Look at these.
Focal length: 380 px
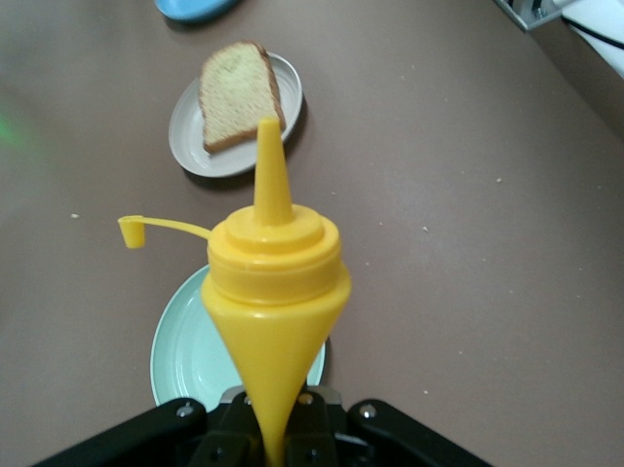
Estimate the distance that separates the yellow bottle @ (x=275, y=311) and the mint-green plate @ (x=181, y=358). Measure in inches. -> about 14 in
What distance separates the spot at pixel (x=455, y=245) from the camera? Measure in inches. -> about 14 in
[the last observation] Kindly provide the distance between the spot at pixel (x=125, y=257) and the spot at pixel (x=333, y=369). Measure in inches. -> about 13 in
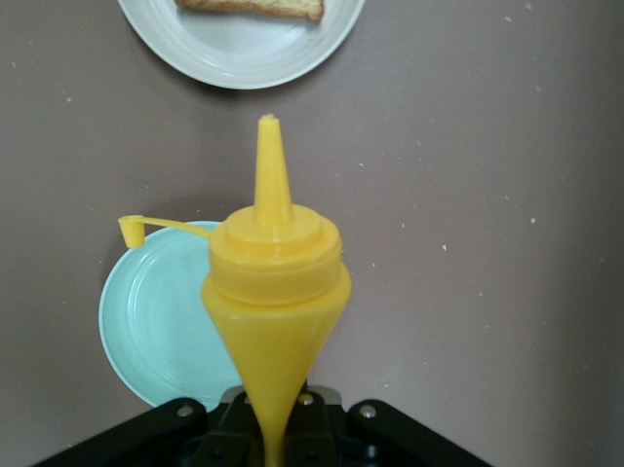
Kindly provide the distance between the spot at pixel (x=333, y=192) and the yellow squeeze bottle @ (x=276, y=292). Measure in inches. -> about 10 in
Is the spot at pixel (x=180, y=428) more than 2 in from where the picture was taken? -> yes
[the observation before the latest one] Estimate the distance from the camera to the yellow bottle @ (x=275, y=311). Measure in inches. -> about 4 in
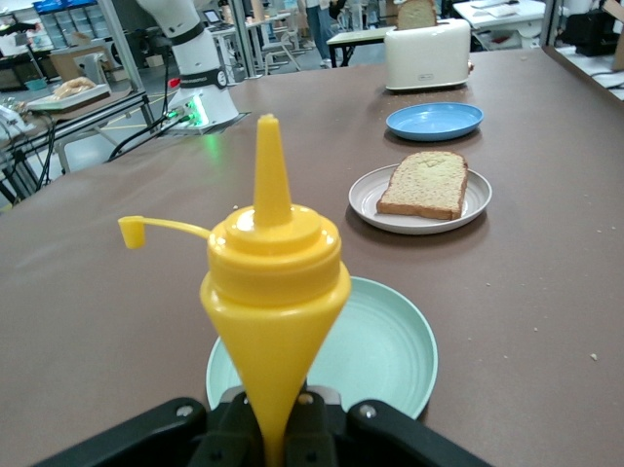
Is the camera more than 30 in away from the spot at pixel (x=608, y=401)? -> no
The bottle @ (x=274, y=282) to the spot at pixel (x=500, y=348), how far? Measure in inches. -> about 12 in
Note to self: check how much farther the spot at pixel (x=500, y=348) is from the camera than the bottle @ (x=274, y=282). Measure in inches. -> about 9 in
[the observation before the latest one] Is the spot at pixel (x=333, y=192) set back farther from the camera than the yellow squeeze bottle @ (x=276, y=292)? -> yes
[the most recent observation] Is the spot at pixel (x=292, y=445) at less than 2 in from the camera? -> no
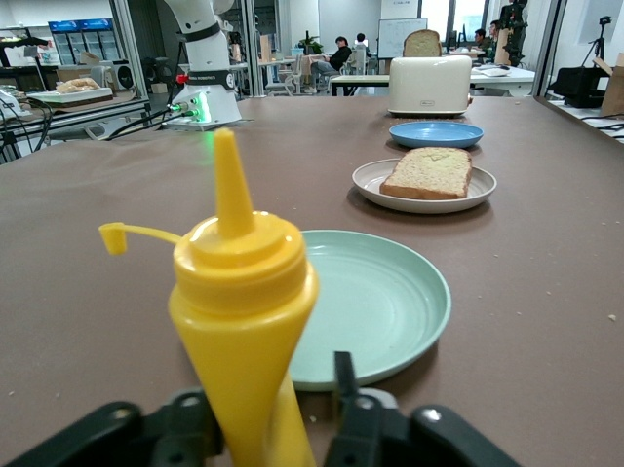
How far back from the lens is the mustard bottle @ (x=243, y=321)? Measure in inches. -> about 4 in
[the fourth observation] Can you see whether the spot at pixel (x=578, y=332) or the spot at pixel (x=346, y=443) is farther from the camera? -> the spot at pixel (x=578, y=332)
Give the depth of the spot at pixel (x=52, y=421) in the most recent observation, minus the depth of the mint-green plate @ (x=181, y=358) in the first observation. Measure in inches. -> -7 in
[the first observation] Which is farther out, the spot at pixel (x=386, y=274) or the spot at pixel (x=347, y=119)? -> the spot at pixel (x=347, y=119)
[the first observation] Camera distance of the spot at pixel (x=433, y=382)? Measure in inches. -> about 13 in
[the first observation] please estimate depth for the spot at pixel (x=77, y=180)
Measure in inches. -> about 24 in
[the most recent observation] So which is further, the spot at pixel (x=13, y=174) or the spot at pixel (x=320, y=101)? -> the spot at pixel (x=320, y=101)
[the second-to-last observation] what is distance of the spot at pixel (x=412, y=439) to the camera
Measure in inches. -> about 4 in
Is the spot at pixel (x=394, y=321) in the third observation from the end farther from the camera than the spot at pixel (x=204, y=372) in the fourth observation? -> yes
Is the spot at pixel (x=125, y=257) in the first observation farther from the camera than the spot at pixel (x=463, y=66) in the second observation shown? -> yes
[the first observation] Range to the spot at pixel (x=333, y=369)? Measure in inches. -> about 14 in
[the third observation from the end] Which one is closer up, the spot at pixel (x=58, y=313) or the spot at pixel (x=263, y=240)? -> the spot at pixel (x=263, y=240)
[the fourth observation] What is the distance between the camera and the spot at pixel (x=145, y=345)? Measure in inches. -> about 11 in
